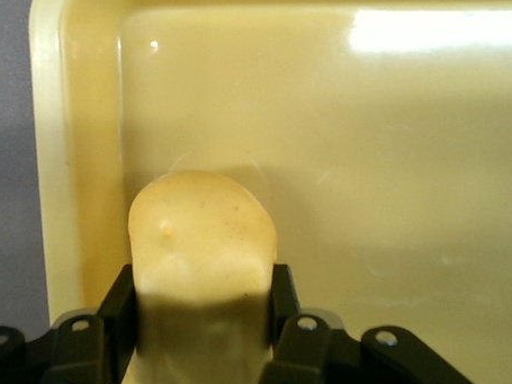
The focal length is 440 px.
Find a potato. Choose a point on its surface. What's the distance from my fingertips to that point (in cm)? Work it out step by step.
Where the fingertips would meet: pixel (206, 307), depth: about 16.4 cm
Potato: pixel (201, 256), depth: about 12.8 cm
Forward = object depth - fingertip depth = 12.8 - 16.4 = -3.6 cm
Right of the fingertips: about 0.1 cm
Down from the fingertips: about -2.9 cm
Straight-line distance = sqrt(forward^2 + right^2 + down^2) = sqrt((-3.6)^2 + 0.1^2 + (-2.9)^2) = 4.6 cm
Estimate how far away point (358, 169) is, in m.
0.19
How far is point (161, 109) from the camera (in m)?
0.19
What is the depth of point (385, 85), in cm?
18.4
